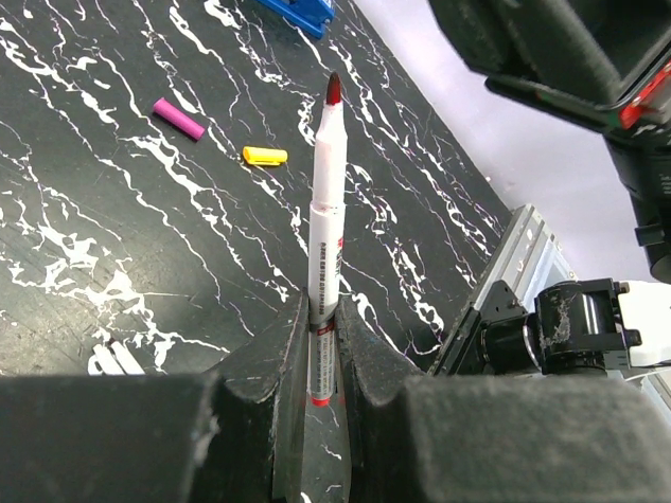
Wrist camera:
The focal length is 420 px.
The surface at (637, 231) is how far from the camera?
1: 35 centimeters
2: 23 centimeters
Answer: 2: 23 centimeters
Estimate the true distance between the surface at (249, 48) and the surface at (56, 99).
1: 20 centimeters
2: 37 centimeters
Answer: 1: 20 centimeters
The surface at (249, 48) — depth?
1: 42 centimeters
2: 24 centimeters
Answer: 1: 42 centimeters
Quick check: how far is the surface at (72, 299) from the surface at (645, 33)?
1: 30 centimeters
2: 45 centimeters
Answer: 1: 30 centimeters
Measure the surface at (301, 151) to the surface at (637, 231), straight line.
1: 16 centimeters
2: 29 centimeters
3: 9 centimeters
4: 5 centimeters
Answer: 2: 29 centimeters
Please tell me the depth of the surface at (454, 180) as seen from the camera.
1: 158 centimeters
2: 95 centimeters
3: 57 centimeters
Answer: 3: 57 centimeters
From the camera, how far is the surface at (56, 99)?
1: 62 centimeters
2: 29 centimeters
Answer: 2: 29 centimeters
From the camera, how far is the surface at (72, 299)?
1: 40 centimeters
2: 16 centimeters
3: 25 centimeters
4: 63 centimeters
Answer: 3: 25 centimeters
